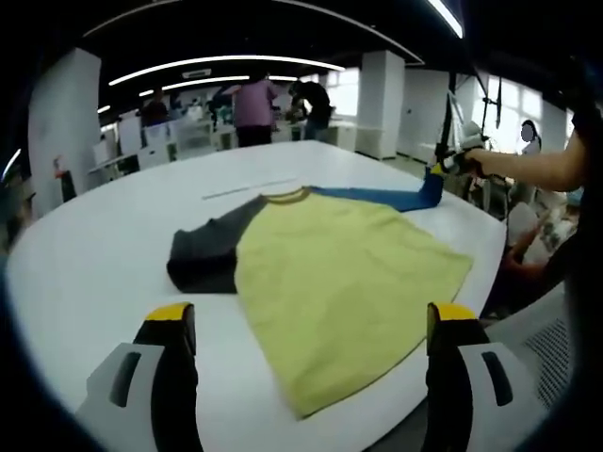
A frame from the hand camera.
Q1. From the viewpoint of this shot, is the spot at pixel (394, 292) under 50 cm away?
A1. yes

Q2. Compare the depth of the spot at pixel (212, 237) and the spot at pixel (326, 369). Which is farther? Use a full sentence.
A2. Of the spot at pixel (212, 237) and the spot at pixel (326, 369), the more remote from the camera is the spot at pixel (212, 237).

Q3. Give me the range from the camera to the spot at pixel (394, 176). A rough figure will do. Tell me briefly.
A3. The spot at pixel (394, 176) sits 68 cm from the camera.

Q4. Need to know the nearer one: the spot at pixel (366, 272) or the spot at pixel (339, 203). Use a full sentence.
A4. Of the spot at pixel (366, 272) and the spot at pixel (339, 203), the shallower in depth is the spot at pixel (366, 272).

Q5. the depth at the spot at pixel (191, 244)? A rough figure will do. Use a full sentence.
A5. Along the camera's viewing axis, the spot at pixel (191, 244) is 30 cm out.

